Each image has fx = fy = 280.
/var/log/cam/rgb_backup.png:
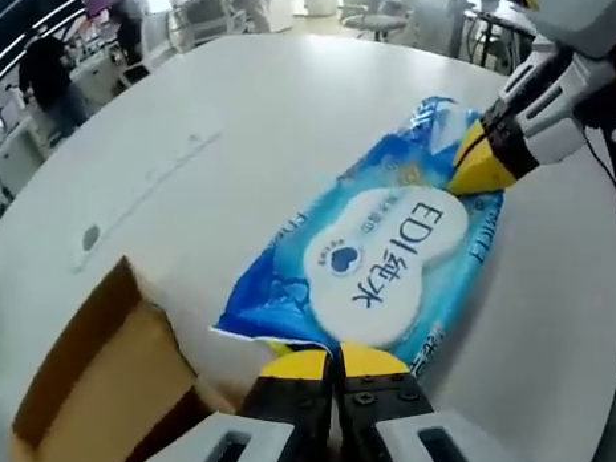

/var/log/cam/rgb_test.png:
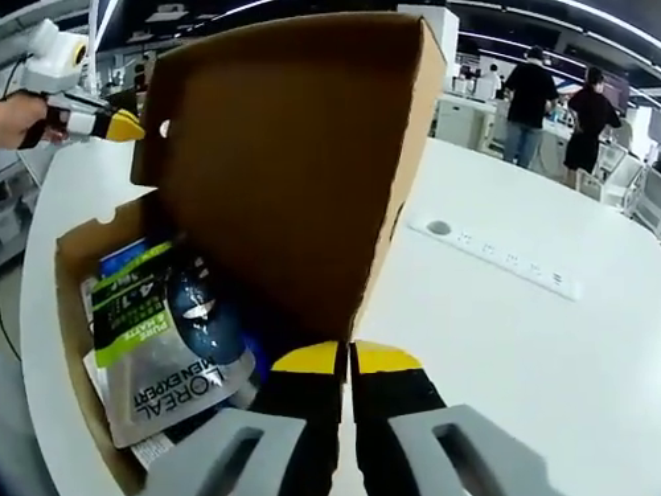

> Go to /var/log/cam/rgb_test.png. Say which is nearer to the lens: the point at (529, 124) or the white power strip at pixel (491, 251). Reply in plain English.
The white power strip at pixel (491, 251) is nearer the lens.
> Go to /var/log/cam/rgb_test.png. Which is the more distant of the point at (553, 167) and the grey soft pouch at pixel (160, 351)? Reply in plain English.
That's the point at (553, 167).
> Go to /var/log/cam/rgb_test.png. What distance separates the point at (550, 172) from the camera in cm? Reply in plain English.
Approximately 203.3 centimeters.
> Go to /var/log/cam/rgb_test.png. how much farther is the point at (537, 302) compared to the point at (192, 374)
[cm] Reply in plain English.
I'd say 14.7 centimeters.
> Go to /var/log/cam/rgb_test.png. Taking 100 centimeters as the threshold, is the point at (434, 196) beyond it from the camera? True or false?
False
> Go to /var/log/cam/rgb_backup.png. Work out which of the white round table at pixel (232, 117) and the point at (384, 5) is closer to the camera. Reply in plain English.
The white round table at pixel (232, 117), it seems.
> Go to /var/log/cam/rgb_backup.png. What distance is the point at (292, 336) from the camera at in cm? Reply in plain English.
It's about 12.4 centimeters away.
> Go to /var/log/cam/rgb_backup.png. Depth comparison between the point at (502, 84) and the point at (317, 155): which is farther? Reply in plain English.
The point at (502, 84) is deeper.
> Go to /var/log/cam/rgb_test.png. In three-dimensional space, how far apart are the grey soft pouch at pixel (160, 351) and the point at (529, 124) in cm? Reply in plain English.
Looks like 277.7 centimeters.
